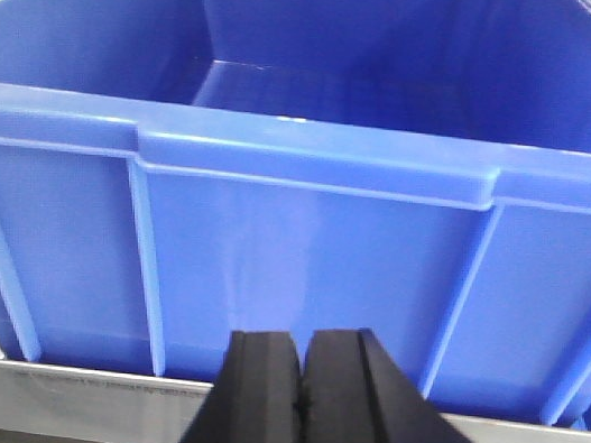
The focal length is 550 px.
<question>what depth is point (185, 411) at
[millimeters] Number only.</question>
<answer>296</answer>
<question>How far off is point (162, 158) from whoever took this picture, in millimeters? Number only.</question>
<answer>193</answer>
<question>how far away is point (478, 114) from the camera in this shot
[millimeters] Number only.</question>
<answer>543</answer>
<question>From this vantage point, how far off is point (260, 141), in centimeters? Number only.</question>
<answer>19.0</answer>
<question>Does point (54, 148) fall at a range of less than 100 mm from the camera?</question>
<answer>no</answer>
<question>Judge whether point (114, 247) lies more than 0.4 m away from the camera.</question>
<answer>no</answer>
